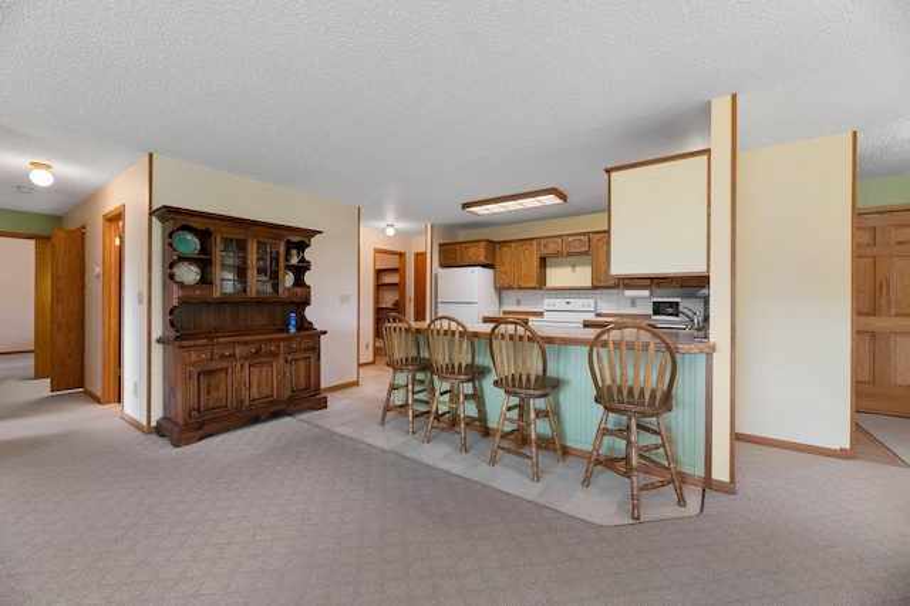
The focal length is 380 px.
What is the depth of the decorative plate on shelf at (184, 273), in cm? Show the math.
Endpoints: (171, 273), (201, 273)
True size ≈ 25.9 cm
Apparent size = 201 − 171 = 30 px
Depth = focal length × true size / apparent size = 380 × 25.9 / 30 = 328.1 cm
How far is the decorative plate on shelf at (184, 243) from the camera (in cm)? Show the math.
Endpoints: (170, 242), (201, 242)
True size ≈ 26.1 cm
Apparent size = 201 − 170 = 31 px
Depth = focal length × true size / apparent size = 380 × 26.1 / 31 = 319.9 cm
